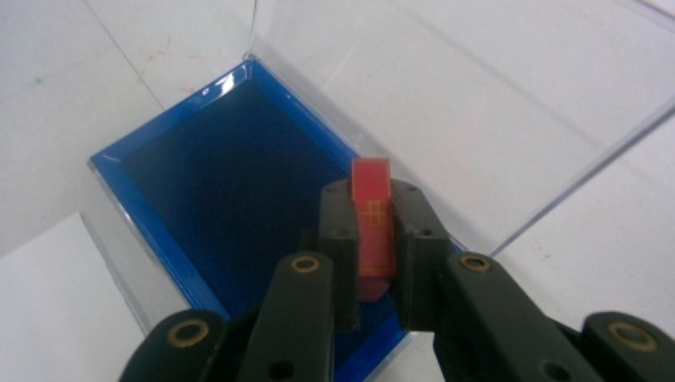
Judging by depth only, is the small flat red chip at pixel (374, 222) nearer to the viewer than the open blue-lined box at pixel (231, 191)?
yes
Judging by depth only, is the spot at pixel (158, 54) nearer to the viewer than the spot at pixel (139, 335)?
no
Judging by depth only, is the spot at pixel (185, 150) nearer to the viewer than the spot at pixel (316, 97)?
yes
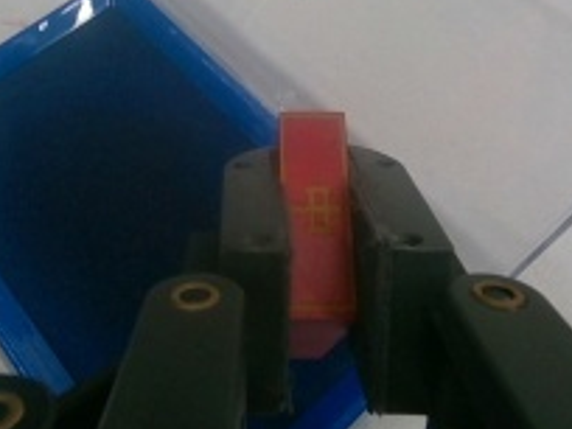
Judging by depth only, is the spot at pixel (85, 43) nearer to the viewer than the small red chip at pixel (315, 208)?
no
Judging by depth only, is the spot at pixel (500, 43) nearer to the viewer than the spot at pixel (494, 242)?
no
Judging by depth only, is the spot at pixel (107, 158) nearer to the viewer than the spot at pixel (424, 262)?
no
